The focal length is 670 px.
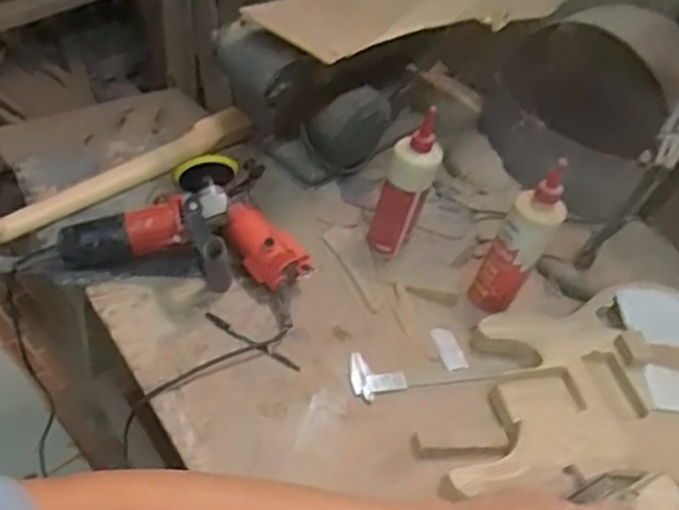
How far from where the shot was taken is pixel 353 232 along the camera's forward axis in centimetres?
111.2

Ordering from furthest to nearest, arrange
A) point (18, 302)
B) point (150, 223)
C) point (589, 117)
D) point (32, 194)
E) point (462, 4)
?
1. point (18, 302)
2. point (589, 117)
3. point (462, 4)
4. point (32, 194)
5. point (150, 223)

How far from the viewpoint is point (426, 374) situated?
937 millimetres

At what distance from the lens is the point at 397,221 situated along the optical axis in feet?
3.428

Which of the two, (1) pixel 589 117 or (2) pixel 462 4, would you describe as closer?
(2) pixel 462 4

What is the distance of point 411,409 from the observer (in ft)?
2.925

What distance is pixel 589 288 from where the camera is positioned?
3.635 ft

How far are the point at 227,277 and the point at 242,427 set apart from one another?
9.15 inches

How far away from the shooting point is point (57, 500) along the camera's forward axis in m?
0.310

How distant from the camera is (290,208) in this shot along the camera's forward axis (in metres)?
1.117

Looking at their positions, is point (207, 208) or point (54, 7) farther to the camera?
point (54, 7)

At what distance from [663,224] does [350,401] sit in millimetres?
617

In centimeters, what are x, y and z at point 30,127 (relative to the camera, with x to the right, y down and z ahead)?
(-78.2, -31.8, 166.2)

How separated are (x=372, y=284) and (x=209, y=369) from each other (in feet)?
0.992

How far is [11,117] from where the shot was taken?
1.680 metres

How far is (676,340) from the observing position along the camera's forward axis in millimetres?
1003

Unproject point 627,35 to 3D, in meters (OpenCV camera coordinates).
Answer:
(0.456, -0.344, 1.291)

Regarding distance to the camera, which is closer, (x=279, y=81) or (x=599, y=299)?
(x=279, y=81)

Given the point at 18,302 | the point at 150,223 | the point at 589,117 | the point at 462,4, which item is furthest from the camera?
the point at 18,302

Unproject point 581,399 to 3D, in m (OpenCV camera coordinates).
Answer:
(0.303, 0.191, 0.912)

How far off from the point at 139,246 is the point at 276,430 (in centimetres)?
31.5

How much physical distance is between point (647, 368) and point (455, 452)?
11.34 inches

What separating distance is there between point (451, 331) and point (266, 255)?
288 mm
